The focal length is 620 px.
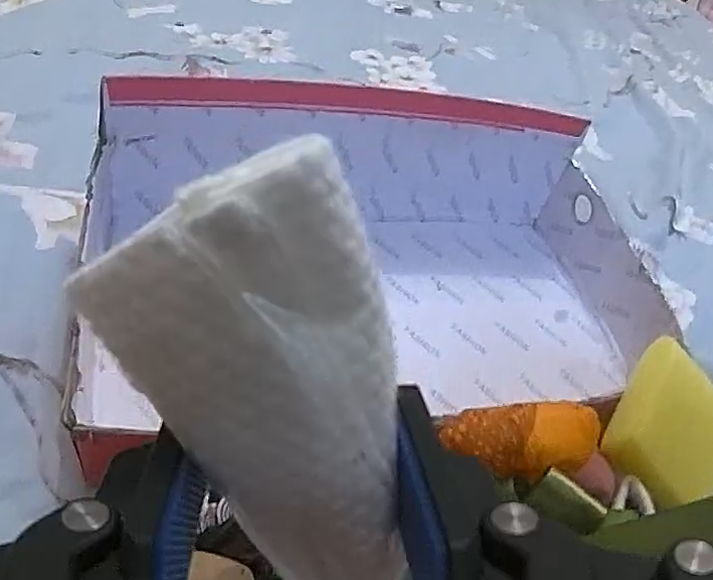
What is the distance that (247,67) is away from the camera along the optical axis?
0.50 metres

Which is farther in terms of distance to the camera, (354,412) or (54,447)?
(54,447)

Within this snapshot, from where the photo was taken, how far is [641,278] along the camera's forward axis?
0.32 metres

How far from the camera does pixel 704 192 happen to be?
20.30 inches

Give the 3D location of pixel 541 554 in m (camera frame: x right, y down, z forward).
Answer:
(0.025, 0.035, 0.074)

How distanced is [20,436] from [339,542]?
17.9 centimetres

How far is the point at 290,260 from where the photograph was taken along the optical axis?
0.279 feet

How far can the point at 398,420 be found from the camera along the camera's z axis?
0.11 m

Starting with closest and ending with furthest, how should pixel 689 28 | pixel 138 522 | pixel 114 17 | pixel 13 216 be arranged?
1. pixel 138 522
2. pixel 13 216
3. pixel 114 17
4. pixel 689 28

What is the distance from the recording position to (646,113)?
2.116 feet

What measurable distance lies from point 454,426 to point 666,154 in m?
0.48

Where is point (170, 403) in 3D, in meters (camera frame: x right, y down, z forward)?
(-0.028, 0.018, 0.090)

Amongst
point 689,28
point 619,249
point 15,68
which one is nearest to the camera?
point 619,249

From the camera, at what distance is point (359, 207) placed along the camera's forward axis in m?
0.36

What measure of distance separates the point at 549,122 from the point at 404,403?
0.27 metres

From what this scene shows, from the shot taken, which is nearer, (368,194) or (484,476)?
(484,476)

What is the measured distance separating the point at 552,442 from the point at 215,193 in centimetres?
16.8

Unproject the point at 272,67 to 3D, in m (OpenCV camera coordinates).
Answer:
(-0.071, -0.191, 0.506)

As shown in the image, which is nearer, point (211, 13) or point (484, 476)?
point (484, 476)

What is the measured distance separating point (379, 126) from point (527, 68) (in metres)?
0.43

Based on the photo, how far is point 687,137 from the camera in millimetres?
619

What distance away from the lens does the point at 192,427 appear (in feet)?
0.30
